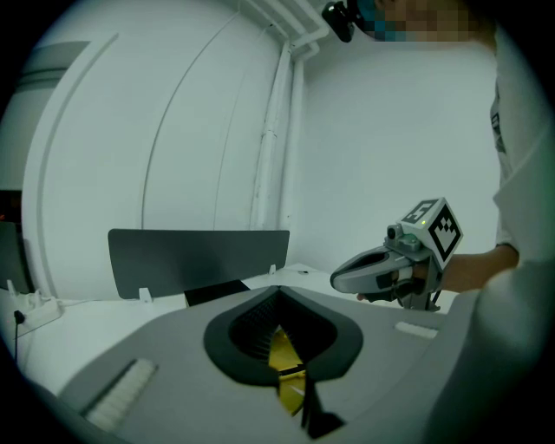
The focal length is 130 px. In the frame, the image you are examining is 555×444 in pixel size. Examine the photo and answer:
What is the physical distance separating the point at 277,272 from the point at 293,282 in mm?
128

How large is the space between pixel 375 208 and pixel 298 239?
589mm

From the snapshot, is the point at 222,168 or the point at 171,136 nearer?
the point at 171,136

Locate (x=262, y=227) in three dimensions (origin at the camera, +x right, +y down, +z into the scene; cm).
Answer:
(-8.2, 3.1, 67.3)

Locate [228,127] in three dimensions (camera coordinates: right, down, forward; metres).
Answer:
(-0.252, -0.478, 0.559)

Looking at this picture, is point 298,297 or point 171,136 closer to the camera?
point 298,297

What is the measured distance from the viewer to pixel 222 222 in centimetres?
61.7

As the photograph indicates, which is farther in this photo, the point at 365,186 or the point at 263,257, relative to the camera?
the point at 365,186

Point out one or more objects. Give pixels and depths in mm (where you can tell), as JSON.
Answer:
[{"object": "dark upright panel", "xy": [197, 258], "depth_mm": 428}, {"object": "white worktop", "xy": [78, 326]}]

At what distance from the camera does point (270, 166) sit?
26.24 inches

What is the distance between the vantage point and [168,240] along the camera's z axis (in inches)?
13.77

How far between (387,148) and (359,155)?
7.62 inches

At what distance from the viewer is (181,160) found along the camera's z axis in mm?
441

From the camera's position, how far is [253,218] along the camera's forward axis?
0.695m

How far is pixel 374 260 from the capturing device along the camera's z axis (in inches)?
7.10

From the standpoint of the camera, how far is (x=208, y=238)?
0.450m

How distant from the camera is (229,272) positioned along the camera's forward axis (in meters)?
0.536

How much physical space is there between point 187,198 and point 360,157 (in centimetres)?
103.1
